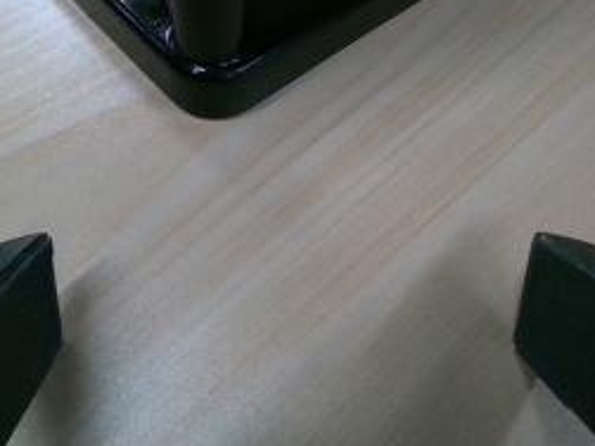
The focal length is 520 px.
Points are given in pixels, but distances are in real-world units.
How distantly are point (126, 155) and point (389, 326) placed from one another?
0.224 ft

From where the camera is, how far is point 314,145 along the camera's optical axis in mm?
121

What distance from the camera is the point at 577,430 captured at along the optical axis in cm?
9.9

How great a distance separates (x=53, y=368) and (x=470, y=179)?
0.097 meters

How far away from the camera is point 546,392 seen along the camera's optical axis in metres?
0.101

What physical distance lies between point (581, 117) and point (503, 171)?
0.093 feet

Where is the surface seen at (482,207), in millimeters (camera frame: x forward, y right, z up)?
(118, 40, 3)

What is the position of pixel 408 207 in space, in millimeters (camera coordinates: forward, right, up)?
(116, 24, 3)

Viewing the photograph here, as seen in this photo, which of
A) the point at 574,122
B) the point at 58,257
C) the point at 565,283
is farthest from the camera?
the point at 574,122

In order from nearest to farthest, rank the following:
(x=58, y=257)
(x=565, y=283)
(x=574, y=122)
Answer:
(x=565, y=283) → (x=58, y=257) → (x=574, y=122)

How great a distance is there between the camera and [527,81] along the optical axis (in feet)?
0.451

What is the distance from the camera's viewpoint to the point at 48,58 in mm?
125

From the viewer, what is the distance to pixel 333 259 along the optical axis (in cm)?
10.9

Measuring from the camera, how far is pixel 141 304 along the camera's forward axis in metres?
0.099

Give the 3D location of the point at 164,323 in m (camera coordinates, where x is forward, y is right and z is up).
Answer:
(0.098, -0.026, -0.020)

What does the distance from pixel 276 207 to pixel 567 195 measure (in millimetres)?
66

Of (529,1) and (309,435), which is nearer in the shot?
(309,435)

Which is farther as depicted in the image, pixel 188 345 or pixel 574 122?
pixel 574 122

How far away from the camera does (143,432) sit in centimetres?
8.9

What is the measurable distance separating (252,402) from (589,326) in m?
0.055

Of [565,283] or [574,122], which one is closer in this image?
[565,283]

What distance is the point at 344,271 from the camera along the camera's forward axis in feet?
0.354

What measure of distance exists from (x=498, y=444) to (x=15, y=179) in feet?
0.365
